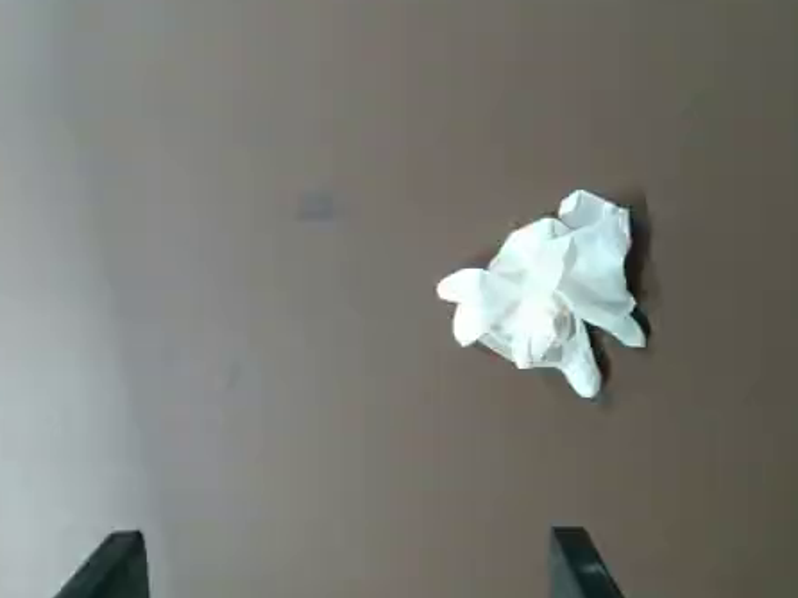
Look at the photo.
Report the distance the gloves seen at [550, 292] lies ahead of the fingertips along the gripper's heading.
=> Approx. 35.7 centimetres
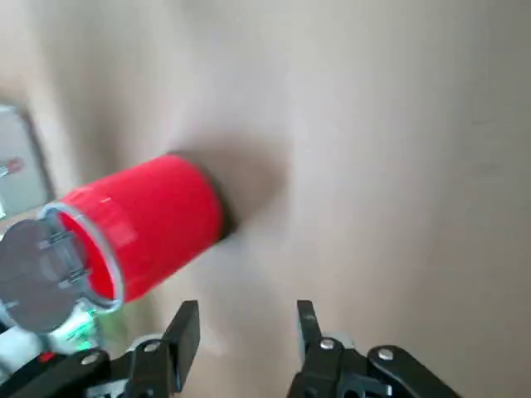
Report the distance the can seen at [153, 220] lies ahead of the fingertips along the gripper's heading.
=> Approx. 27.5 centimetres
